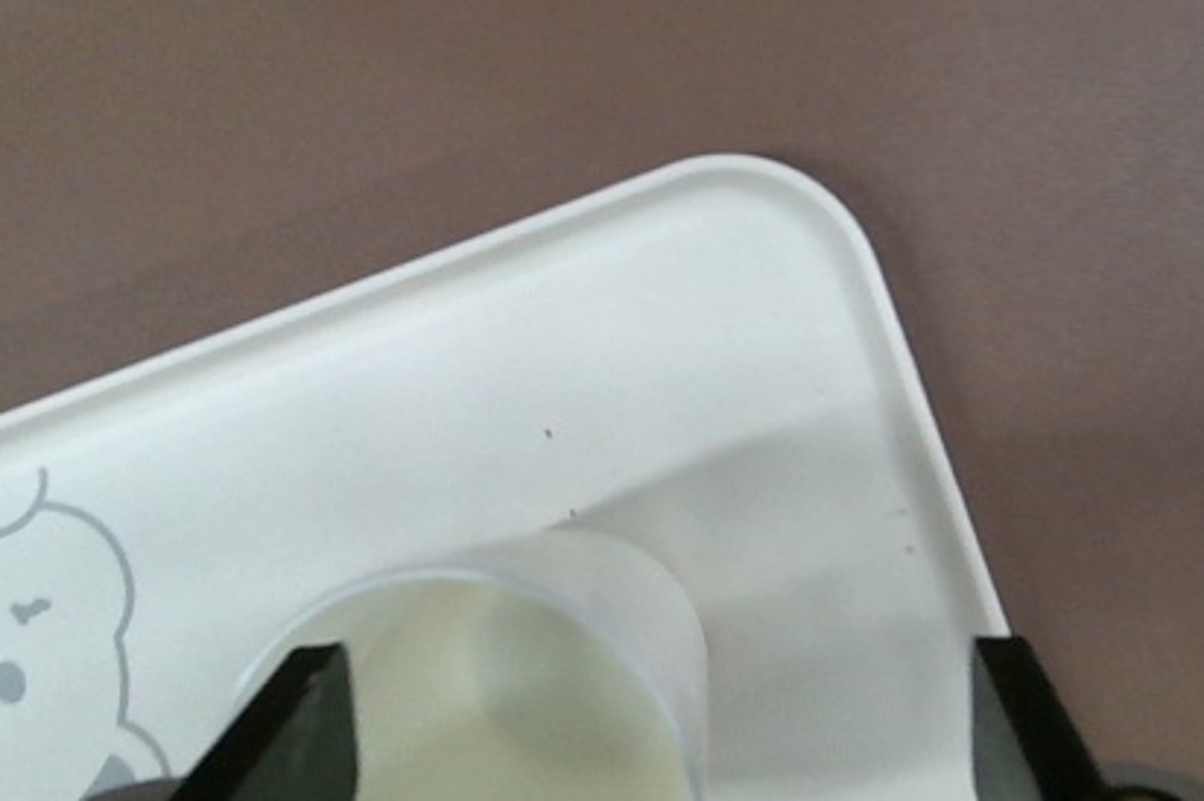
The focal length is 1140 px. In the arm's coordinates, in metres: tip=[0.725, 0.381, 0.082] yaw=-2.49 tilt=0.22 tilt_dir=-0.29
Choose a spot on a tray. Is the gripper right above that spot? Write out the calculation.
Tray: pixel (39, 594)
Spot straight below the gripper: (733, 556)
Offset right in the image ≈ -0.165 m
Offset up in the image ≈ -0.012 m
Image right, in the arm's axes = (cos(yaw), sin(yaw)) = (cos(-2.49), sin(-2.49)) = (-0.795, -0.606)
Image up, in the arm's axes = (-sin(yaw), cos(yaw)) = (0.606, -0.795)
Move = offset right * image right + offset up * image up = -0.165 * (-0.795, -0.606) + (-0.012) * (0.606, -0.795) = (0.124, 0.110) m
Goal = tip + move = (0.725, 0.381) + (0.124, 0.110) = (0.849, 0.491) m
Distance to move = sqrt(0.124^2 + 0.110^2) = 0.166 m
Lined up (within 0.02 m)? 0.166 >= 0.02, so no
